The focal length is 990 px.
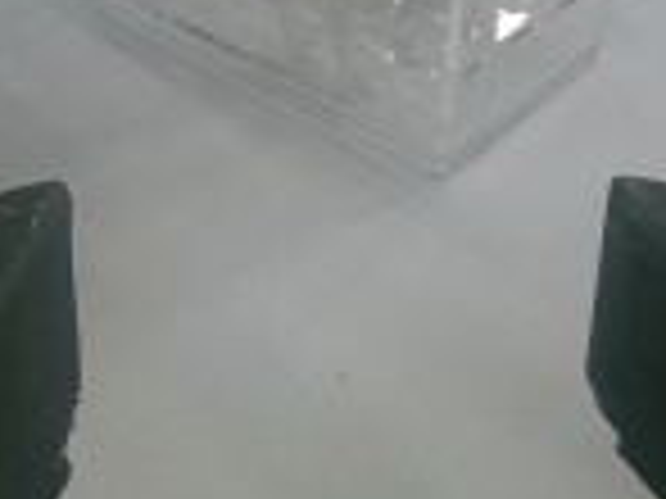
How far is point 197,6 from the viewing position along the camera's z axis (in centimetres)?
32.0

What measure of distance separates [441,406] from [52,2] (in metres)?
0.21

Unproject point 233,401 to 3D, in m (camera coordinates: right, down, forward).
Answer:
(-0.022, 0.033, 0.216)

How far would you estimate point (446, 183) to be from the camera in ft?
0.89

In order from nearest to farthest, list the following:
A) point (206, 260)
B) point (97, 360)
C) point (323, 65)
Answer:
point (97, 360)
point (206, 260)
point (323, 65)

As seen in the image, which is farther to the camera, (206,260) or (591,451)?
(206,260)

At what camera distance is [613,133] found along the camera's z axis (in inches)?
11.34

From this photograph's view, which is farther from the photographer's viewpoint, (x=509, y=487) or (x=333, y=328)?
(x=333, y=328)

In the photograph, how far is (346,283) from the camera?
24.3cm

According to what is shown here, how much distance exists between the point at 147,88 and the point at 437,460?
154 mm

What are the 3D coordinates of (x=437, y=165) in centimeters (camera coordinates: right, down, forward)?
(2.8, -2.3, 27.2)

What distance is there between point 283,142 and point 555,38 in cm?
8.3

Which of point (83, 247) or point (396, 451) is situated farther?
point (83, 247)

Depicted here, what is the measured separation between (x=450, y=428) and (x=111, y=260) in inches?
3.73

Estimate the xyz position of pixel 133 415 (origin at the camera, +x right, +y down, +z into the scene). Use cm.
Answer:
(-4.4, 3.6, 21.2)

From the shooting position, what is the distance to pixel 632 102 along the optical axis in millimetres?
299

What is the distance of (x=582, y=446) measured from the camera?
210 mm

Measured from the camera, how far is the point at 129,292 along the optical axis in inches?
9.40

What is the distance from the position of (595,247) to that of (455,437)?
7.1 cm

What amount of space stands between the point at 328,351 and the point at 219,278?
0.115ft

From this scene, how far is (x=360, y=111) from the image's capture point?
11.45 inches

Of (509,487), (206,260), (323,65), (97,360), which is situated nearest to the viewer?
(509,487)

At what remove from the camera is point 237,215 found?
0.26 metres
